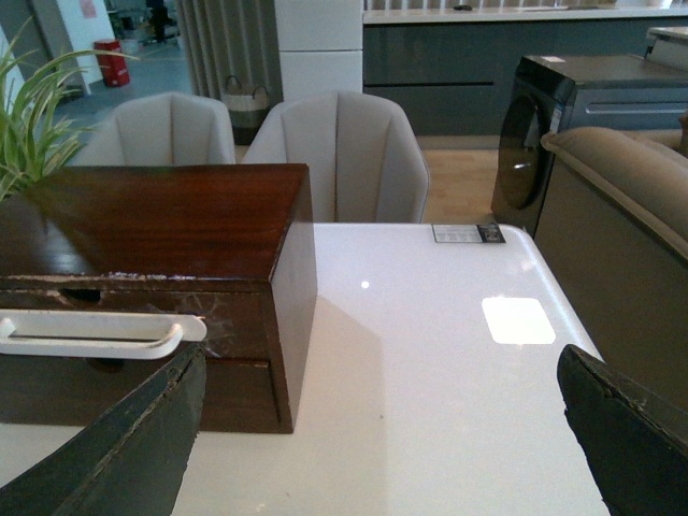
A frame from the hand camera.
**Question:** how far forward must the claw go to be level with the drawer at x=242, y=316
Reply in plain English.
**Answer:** Counting only the direction the gripper points, the drawer at x=242, y=316 is ahead of the jaw tips by 220 mm.

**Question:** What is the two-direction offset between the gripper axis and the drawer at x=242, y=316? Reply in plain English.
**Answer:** Aligning the claw with the drawer at x=242, y=316 in the tool frame takes 96 mm left and 155 mm down.

